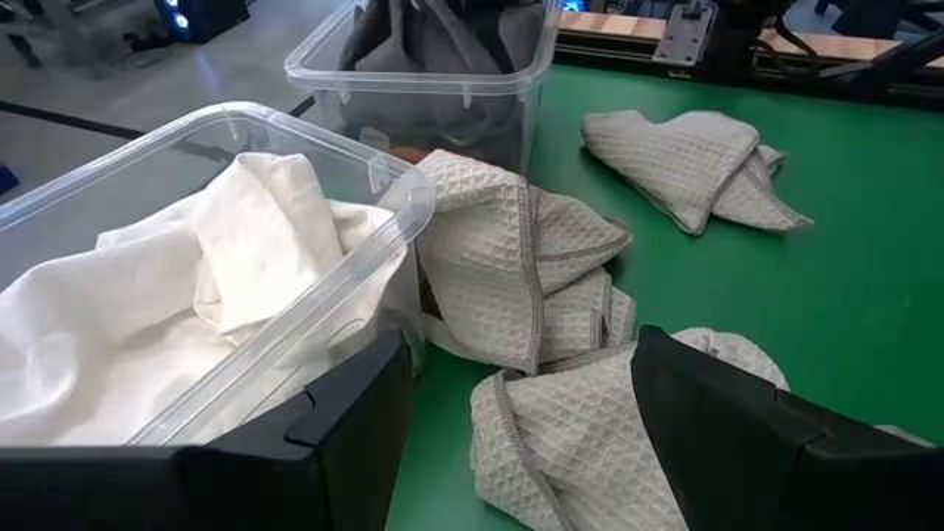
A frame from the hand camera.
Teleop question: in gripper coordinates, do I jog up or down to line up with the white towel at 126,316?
down
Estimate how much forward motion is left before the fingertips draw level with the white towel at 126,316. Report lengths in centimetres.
12.8
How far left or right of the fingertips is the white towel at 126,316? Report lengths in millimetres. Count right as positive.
-195
